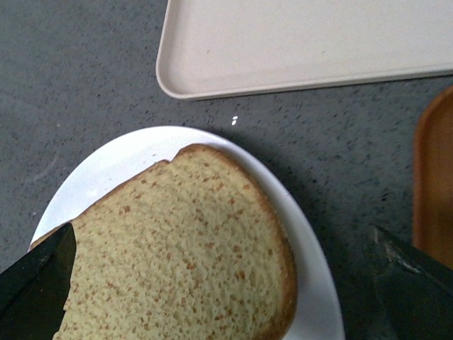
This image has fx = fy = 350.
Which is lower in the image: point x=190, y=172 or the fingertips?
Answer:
the fingertips
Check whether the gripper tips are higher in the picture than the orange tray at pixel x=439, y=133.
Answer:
no
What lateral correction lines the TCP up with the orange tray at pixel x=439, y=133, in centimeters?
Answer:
right 10.3 centimeters
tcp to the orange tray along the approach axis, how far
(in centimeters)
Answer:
5.9 centimeters
